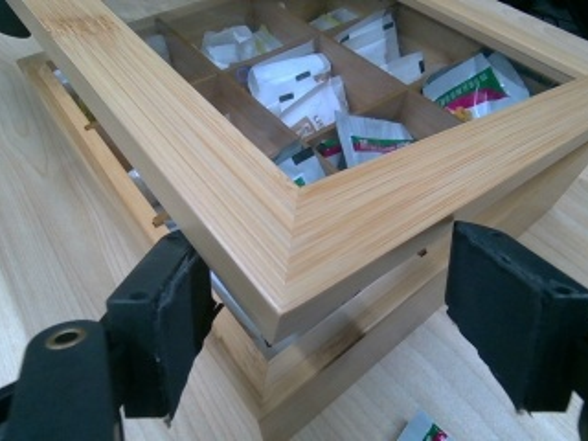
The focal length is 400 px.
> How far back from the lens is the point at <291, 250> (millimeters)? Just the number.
79
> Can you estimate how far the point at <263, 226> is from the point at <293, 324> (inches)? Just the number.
0.8
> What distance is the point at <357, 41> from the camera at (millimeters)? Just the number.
250
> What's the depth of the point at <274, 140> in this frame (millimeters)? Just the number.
191
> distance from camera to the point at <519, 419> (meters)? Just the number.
0.179
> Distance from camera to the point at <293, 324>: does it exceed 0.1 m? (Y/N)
N.
